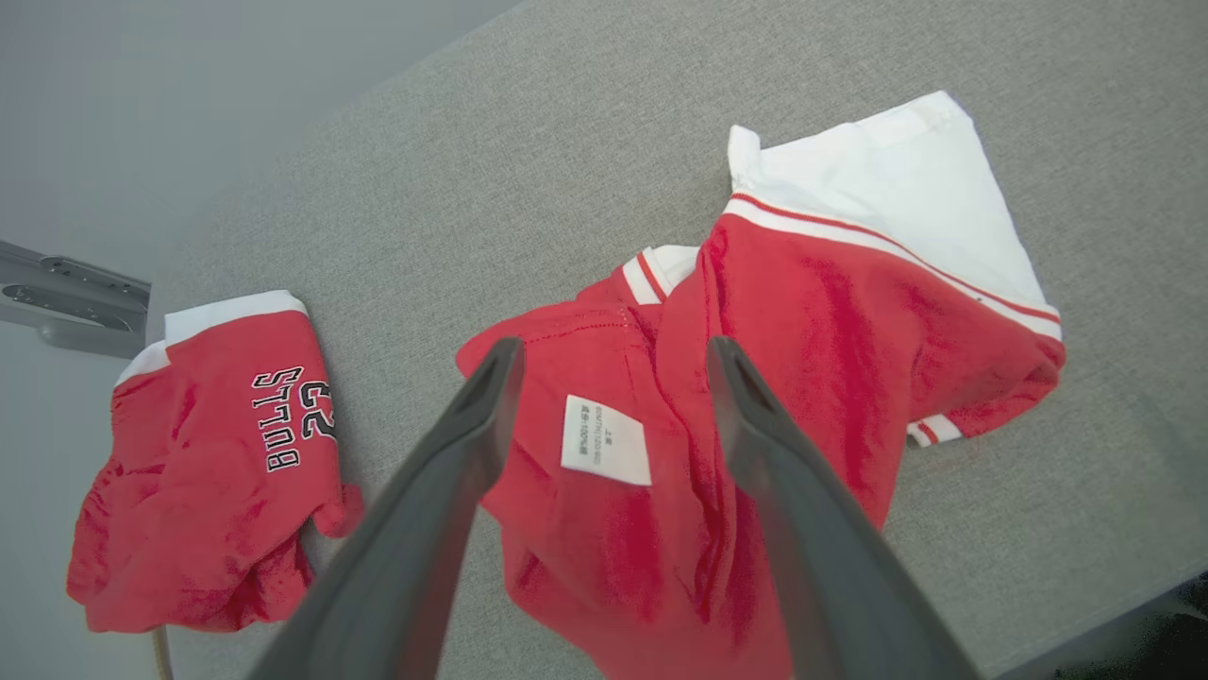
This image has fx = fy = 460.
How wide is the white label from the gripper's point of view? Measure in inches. 1.2 in
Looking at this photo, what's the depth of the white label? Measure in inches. 6.2 in
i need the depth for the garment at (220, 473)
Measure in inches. 9.8 in
